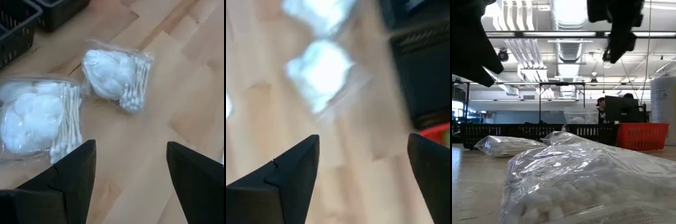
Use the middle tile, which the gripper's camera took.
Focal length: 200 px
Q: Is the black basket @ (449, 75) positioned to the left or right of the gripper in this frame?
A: Right
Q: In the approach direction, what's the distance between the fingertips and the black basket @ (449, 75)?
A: Approx. 0.175 meters
